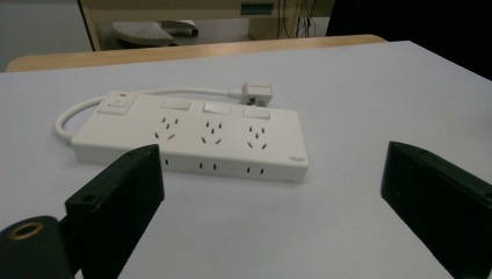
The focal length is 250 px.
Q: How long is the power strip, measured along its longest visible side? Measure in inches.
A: 8.3 inches
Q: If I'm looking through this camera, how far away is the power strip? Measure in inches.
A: 9.5 inches
